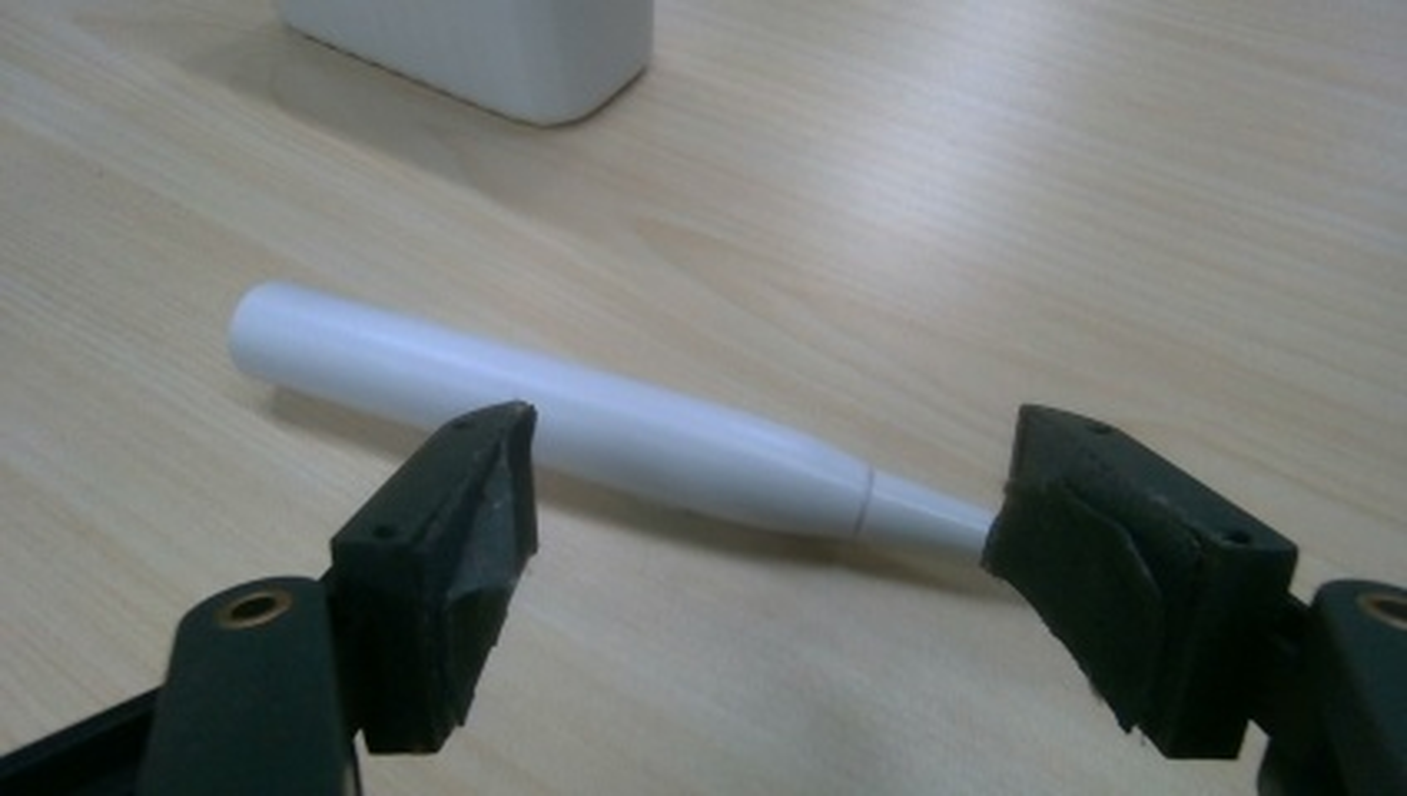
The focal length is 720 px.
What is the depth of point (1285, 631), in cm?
6.6
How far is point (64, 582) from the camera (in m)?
0.15
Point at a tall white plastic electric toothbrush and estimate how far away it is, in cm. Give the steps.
Location: (638, 439)
Opposite edges: (594, 479), (623, 380)
Size in the image = sqrt((623 - 594)^2 + (479 - 380)^2) = 103 px
Real size: about 2.3 cm
Depth = focal length * real size / size in the image = 720 * 2.3 / 103 = 16.1 cm
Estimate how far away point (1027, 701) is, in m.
0.15
